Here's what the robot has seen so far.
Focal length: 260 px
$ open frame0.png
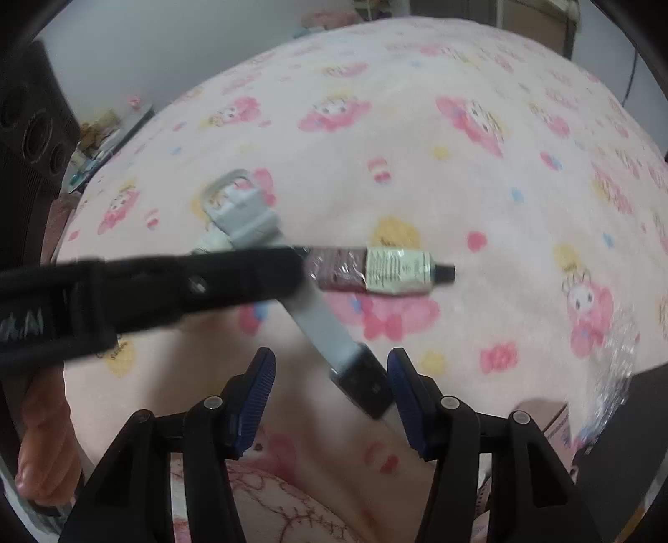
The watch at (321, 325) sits 107 millimeters from the camera.
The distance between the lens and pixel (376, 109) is 233 millimeters.
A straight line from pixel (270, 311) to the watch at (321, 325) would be 100 millimeters long.
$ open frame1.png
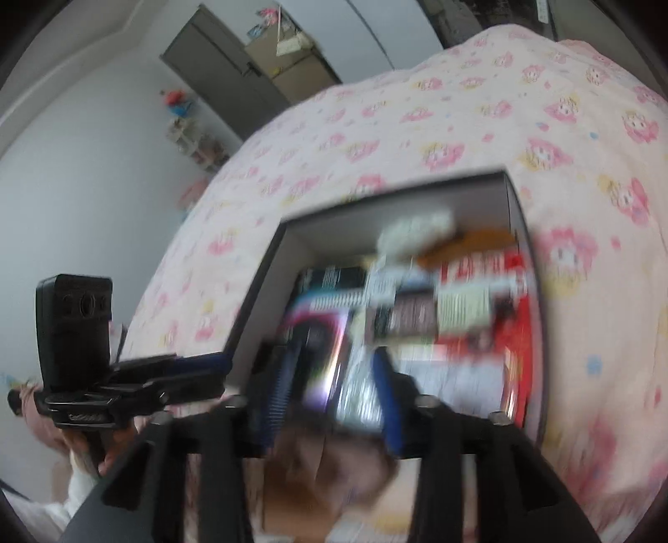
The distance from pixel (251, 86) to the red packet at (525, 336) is 2835 millimeters.
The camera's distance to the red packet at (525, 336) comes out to 165 millimeters.
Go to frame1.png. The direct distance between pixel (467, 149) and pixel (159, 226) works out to 2371 millimeters.
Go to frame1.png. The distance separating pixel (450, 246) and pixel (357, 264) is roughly 116 millimeters.
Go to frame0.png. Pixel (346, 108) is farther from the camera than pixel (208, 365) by 63 millimeters.
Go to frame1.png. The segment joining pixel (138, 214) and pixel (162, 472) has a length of 2441 millimeters.
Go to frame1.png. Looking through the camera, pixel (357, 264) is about 321 millimeters away.
